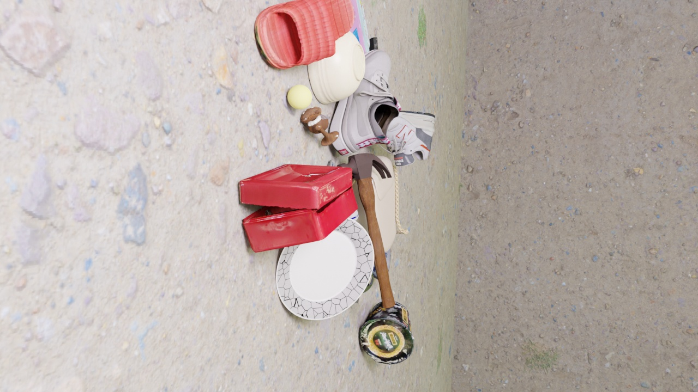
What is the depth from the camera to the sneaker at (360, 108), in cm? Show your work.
Edge pixels: (382, 50), (350, 155)
True span parallel to the image plane ≈ 22.3 cm
Apparent span = √((382 - 350)² + (155 - 50)²) = 110 px
Focal length ≈ 500 px
Distance from the camera = focal length · true span / apparent span = 500 · 22.3 / 110 = 101.4 cm
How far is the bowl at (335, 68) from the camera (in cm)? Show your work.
Edge pixels: (313, 94), (363, 50)
True span parallel to the image plane ≈ 12.5 cm
Apparent span = √((363 - 313)² + (94 - 50)²) = 67 px
Distance from the camera = focal length · true span / apparent span = 500 · 12.5 / 67 = 93.3 cm
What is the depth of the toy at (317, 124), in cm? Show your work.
Edge pixels: (305, 109), (334, 141)
True span parallel to the image plane ≈ 7.7 cm
Apparent span = √((334 - 305)² + (141 - 109)²) = 43 px
Distance from the camera = focal length · true span / apparent span = 500 · 7.7 / 43 = 89.5 cm
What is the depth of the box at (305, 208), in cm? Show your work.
Edge pixels: (240, 202), (356, 202)
True span parallel to the image plane ≈ 17.2 cm
Apparent span = 356 - 240 = 116 px
Distance from the camera = focal length · true span / apparent span = 500 · 17.2 / 116 = 74.1 cm
